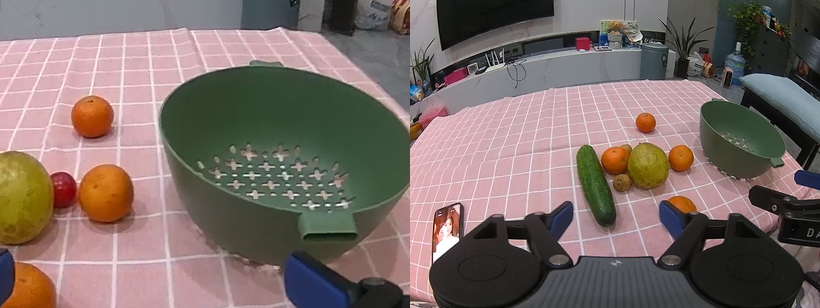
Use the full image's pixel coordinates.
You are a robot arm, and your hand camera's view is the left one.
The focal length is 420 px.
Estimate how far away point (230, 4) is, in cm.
178.1
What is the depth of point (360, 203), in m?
0.321
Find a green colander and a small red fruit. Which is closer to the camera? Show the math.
Green colander: pixel (286, 169), depth ≈ 38.0 cm
Small red fruit: pixel (63, 189), depth ≈ 33.9 cm
Depths: 33.9 < 38.0
Closer: small red fruit
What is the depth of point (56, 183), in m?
0.340
